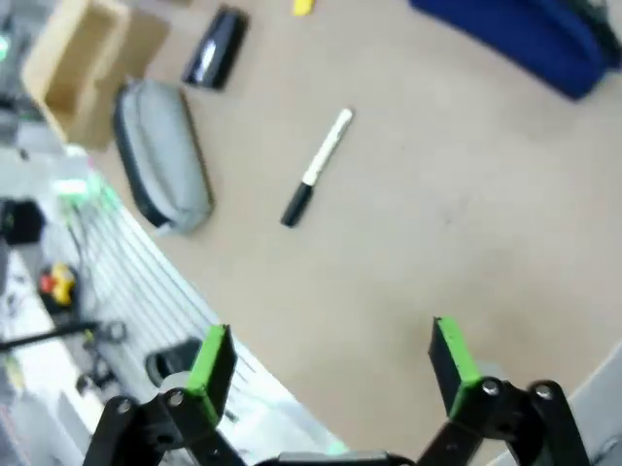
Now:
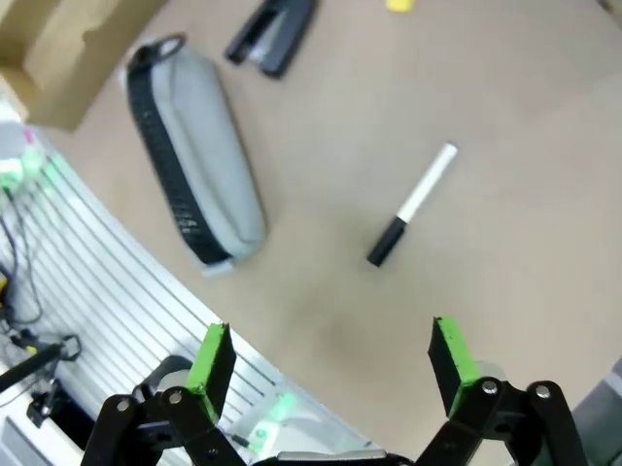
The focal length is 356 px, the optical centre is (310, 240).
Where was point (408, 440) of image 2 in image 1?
[348, 415]
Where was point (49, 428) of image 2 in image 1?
[91, 399]
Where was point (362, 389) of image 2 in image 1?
[295, 351]
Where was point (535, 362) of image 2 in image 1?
[483, 336]
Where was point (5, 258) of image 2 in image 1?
[74, 260]
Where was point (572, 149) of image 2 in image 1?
[485, 87]
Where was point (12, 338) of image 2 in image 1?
[76, 326]
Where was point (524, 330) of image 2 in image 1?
[458, 294]
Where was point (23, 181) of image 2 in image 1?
[89, 199]
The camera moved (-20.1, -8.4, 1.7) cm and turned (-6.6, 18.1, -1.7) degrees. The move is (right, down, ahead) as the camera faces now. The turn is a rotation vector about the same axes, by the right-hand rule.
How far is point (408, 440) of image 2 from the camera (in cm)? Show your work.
In image 1: (348, 415)
Lens distortion: too large to triangulate
Estimated depth ≈ 36.9 cm
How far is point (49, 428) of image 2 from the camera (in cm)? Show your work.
In image 1: (91, 399)
Lens distortion: too large to triangulate
Estimated depth ≈ 50.1 cm
